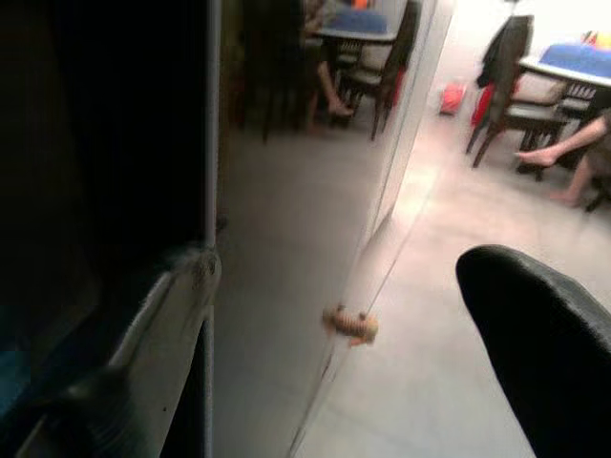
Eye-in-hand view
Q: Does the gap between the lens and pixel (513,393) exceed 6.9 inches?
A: Nope
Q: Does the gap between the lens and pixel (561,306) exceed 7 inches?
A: Nope
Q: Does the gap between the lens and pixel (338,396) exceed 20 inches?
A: Yep
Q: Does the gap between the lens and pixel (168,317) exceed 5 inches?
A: Nope
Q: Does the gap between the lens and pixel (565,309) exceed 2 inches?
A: Yep
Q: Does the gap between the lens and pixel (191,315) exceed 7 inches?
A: Nope
